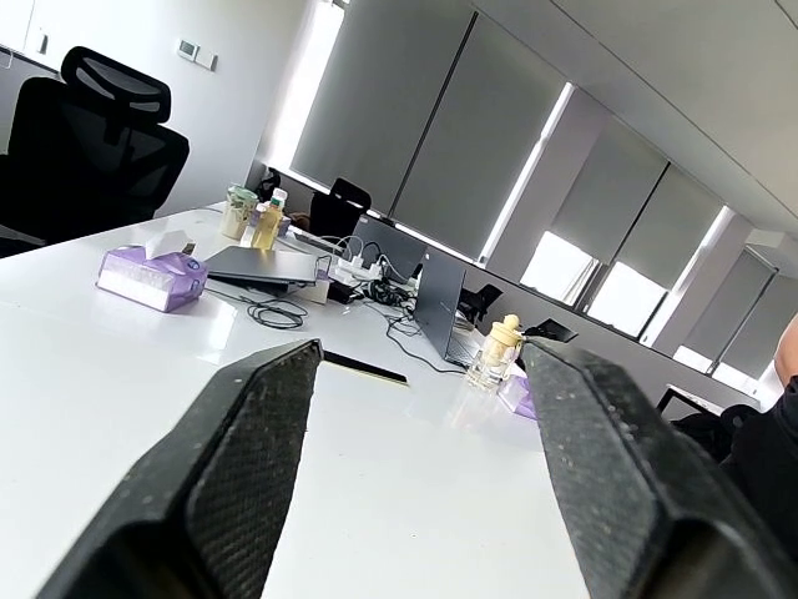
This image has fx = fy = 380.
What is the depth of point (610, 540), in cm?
6.0
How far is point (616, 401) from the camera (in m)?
0.06
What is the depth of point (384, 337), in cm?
91.3
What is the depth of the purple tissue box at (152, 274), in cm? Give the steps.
Physical span ≈ 7.5 cm
Opposite edges: (143, 304), (159, 255)
Apparent span = √((159 − 143)² + (304 − 255)²) = 52 px
Distance from the camera = focal length × physical span ÷ apparent span = 380 × 7.5 ÷ 52 = 54.8 cm
